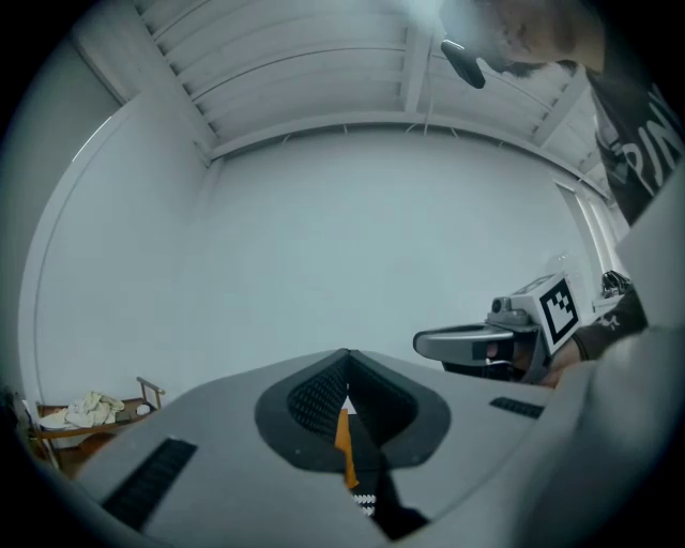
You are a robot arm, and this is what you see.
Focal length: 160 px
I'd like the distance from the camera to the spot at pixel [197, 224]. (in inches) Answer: roughly 40.1 inches
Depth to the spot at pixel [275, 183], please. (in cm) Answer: roughly 109.2 centimeters
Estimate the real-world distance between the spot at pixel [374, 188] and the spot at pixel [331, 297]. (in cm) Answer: roughly 77.0 centimeters
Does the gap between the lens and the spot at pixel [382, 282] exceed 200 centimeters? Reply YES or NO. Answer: NO
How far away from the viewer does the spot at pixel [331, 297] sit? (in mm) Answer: roughly 857 millimeters
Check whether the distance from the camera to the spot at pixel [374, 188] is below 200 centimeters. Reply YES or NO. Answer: YES
